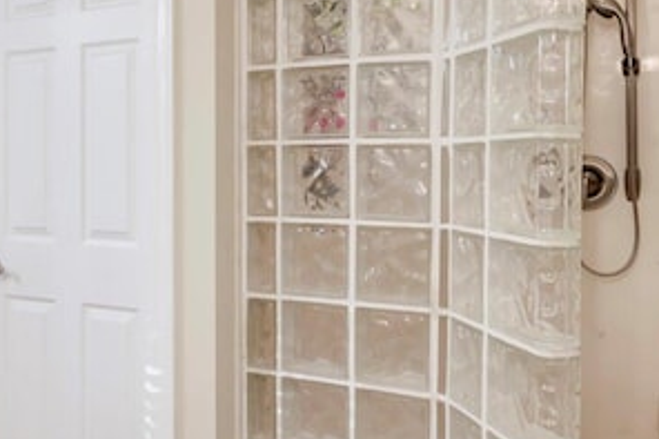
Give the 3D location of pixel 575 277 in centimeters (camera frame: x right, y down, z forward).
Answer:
(52, 12, 138)

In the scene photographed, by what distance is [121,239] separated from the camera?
201cm

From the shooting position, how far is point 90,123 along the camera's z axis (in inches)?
79.4

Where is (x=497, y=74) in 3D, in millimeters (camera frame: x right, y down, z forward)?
(392, -342, 1469)

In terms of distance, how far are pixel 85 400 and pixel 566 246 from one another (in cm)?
157

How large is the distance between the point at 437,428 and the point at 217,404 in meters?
0.60

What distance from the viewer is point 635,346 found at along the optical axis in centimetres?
234

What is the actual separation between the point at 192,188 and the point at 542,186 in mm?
939

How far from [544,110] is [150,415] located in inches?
53.2

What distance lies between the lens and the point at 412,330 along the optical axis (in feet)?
5.74

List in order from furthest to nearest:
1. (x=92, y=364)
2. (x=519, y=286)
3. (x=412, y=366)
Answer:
(x=92, y=364) → (x=412, y=366) → (x=519, y=286)

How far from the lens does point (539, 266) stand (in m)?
1.39

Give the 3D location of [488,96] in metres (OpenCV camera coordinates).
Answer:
(0.38, -0.29, 1.49)

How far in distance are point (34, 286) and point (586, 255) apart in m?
1.94

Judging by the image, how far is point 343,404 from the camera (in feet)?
6.03

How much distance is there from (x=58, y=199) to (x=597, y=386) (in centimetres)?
200

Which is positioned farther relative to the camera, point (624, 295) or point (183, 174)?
point (624, 295)

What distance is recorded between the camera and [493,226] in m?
1.51

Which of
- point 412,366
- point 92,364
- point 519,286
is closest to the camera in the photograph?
point 519,286

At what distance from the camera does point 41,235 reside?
2.16 metres

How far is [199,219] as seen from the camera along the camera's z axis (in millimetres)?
1793

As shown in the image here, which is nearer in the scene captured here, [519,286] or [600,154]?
[519,286]

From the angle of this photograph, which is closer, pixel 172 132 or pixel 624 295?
pixel 172 132
